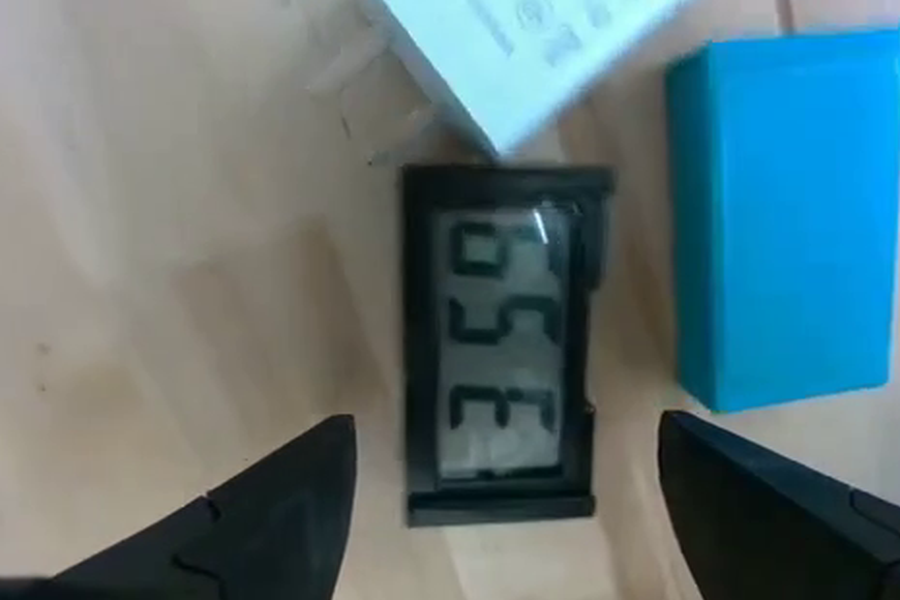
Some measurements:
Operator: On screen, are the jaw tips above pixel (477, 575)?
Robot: Yes.
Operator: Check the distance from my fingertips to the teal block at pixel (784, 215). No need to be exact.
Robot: Around 0.06m, I'd say.
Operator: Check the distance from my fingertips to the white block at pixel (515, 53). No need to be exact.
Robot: Around 0.06m, I'd say.
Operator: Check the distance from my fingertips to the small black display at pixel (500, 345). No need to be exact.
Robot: Around 0.02m, I'd say.
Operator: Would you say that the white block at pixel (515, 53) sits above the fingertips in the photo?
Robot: Yes.
